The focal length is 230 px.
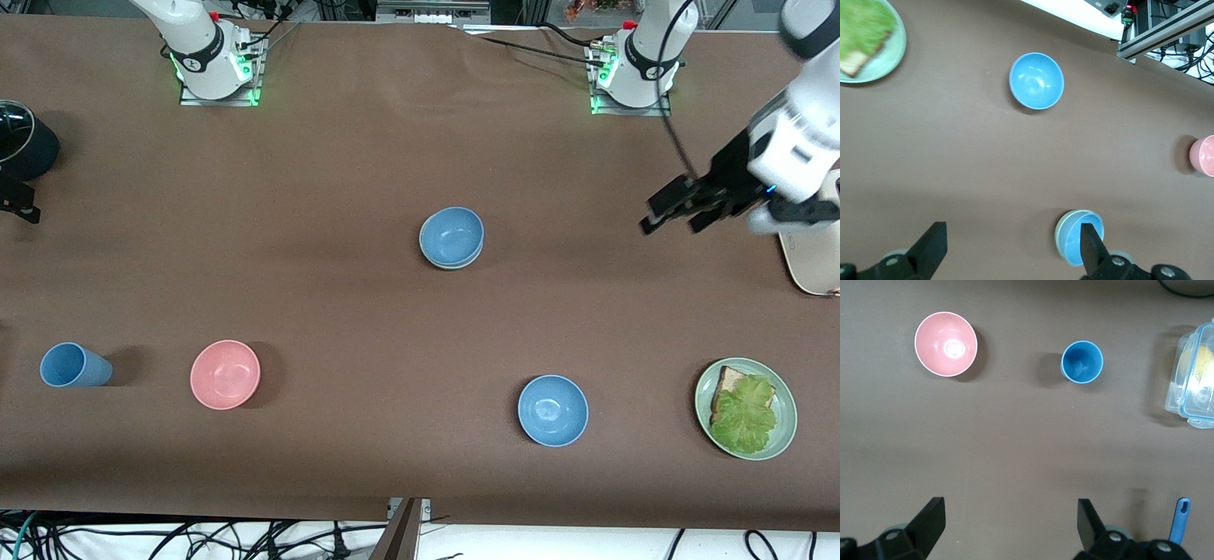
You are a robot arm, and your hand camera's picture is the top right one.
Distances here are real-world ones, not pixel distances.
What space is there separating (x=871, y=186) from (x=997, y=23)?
1.547ft

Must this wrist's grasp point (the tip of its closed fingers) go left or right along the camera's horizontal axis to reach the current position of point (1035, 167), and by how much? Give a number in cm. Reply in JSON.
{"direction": "right", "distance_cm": 2.8}

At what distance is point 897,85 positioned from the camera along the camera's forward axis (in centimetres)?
48.9

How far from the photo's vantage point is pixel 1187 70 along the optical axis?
76.0cm

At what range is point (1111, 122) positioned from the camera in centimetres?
66.6

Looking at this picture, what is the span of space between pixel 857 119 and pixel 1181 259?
1.02 meters

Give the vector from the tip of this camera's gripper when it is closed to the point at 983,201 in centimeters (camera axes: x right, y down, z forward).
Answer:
(-10.1, 8.0, 38.4)

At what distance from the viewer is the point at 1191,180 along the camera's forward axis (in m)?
0.77

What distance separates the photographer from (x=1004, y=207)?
1.856ft

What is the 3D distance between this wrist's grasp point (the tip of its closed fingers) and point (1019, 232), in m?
0.45

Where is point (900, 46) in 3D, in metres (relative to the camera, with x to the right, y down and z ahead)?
(-0.273, -0.205, 0.477)

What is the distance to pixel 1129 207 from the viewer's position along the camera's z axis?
69.0cm

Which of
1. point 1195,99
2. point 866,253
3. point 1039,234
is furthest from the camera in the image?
point 1195,99

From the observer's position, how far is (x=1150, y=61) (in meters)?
0.71

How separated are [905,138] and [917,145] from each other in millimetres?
28

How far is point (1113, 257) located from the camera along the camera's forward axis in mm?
107

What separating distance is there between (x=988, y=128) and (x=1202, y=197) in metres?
0.78

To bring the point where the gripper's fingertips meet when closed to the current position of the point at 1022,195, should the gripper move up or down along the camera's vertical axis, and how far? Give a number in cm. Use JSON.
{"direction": "down", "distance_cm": 7.4}

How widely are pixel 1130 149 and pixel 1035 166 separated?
1.021ft

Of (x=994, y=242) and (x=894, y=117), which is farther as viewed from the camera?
(x=994, y=242)

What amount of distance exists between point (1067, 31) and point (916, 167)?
20.48 inches

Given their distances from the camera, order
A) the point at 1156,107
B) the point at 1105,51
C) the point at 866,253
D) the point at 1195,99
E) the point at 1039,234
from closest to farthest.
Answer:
the point at 866,253 < the point at 1039,234 < the point at 1105,51 < the point at 1156,107 < the point at 1195,99

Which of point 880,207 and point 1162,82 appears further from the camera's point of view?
point 1162,82

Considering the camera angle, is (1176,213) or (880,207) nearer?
(880,207)

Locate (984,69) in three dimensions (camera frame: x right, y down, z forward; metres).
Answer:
(-0.107, -0.177, 0.549)

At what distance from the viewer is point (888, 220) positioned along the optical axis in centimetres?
48.0

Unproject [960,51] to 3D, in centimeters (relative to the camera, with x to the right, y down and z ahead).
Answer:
(-16.2, -21.4, 53.1)
